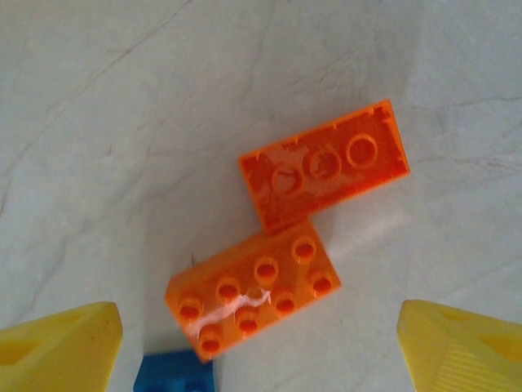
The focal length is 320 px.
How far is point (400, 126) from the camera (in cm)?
14.0
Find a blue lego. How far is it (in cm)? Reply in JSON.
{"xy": [175, 374], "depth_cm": 12.8}
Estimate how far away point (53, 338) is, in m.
0.07
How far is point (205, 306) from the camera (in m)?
0.12
